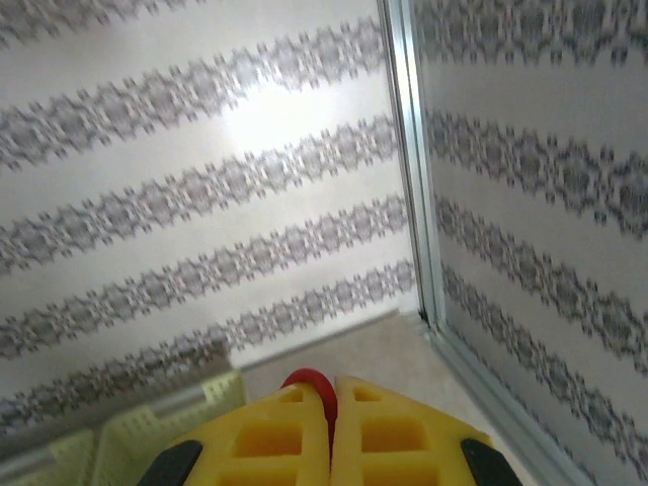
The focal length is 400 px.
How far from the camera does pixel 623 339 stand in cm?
37.0

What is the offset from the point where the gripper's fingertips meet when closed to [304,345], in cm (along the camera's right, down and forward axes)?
(-3.8, 15.0, 65.9)

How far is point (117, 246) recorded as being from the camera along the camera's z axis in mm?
595

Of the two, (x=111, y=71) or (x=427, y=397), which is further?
(x=427, y=397)

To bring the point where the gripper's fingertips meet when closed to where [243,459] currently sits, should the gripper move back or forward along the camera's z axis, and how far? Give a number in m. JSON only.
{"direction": "back", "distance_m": 0.034}

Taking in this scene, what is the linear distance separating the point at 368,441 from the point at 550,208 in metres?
0.411

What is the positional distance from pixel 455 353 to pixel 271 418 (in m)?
0.679

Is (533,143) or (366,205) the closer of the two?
(533,143)

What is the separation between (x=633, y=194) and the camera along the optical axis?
1.023 feet

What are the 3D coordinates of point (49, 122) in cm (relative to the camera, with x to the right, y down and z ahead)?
(-35.4, -16.1, 50.7)

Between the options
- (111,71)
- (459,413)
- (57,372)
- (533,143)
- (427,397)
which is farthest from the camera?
(57,372)

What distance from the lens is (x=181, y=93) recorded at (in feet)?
1.750

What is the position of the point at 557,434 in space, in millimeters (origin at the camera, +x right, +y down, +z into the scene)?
(312, 251, 528)

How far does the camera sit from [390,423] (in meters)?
0.071

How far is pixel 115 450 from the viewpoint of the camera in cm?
56.3

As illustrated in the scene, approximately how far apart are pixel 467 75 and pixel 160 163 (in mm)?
421

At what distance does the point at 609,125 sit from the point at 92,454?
0.696 metres

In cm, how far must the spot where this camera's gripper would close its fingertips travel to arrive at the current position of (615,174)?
34.2

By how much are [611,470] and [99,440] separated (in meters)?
0.650

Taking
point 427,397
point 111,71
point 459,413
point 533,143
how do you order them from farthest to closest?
point 427,397 → point 459,413 → point 111,71 → point 533,143

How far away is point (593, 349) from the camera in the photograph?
411mm

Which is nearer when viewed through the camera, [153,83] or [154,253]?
[153,83]

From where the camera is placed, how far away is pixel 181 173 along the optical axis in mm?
576

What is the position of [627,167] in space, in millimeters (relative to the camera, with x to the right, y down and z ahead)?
(238, -63, 309)

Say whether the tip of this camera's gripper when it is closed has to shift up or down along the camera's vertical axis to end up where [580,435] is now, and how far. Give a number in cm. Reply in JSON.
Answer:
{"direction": "down", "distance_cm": 19.5}

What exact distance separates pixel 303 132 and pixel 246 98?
0.094m

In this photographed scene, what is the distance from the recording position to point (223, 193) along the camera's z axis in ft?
1.983
